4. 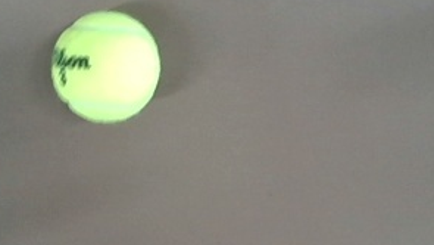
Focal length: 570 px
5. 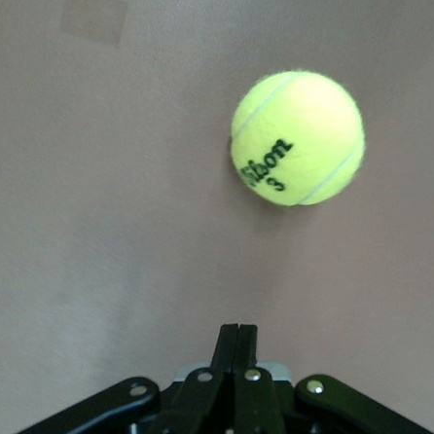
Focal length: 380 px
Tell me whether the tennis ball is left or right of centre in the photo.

right

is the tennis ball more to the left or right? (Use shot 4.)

left

